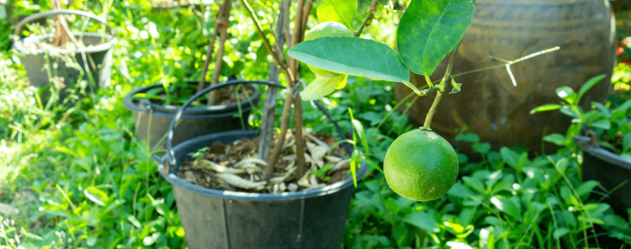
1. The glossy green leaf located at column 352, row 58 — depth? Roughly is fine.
Around 34 centimeters.
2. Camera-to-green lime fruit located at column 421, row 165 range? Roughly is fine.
Around 34 centimeters.
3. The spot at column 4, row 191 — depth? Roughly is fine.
Around 121 centimeters.
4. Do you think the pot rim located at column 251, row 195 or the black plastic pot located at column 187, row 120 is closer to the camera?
The pot rim.
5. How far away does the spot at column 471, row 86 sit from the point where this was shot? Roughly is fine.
Around 115 centimeters.
